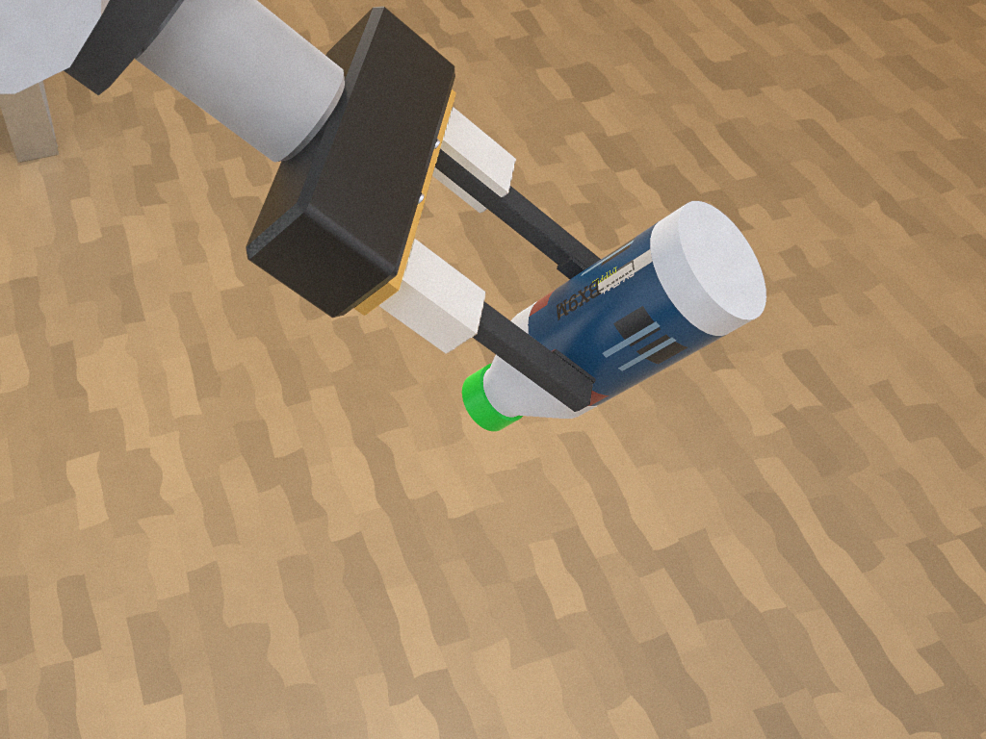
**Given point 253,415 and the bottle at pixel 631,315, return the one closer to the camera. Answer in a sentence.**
Of point 253,415 and the bottle at pixel 631,315, the one in front from the camera's view is the bottle at pixel 631,315.

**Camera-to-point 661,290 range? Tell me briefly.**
The depth of point 661,290 is 0.50 meters.

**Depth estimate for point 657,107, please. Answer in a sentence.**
From the viewpoint of this photo, point 657,107 is 2.83 meters away.

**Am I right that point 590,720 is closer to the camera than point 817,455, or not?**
yep

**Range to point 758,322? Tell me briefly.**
Point 758,322 lies at roughly 2.30 meters from the camera.

